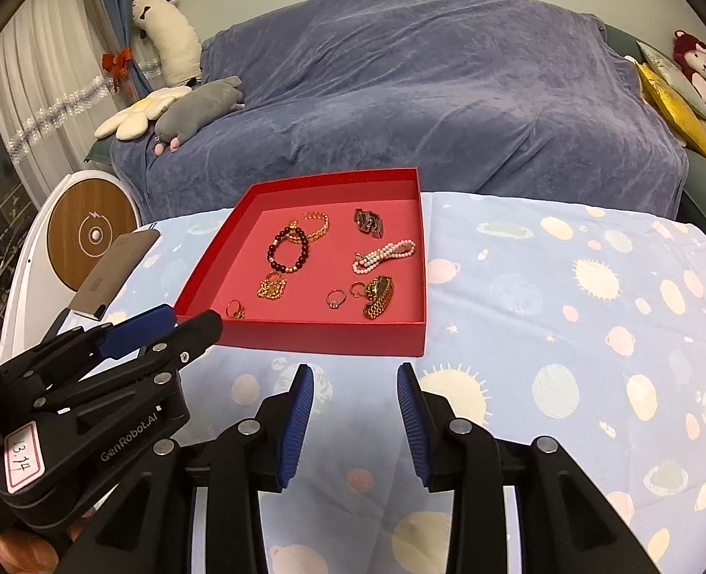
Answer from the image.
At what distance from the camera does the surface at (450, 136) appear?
67.9 centimeters
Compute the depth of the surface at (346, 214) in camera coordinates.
38.9 centimeters
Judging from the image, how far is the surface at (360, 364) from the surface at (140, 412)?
19.0 centimeters
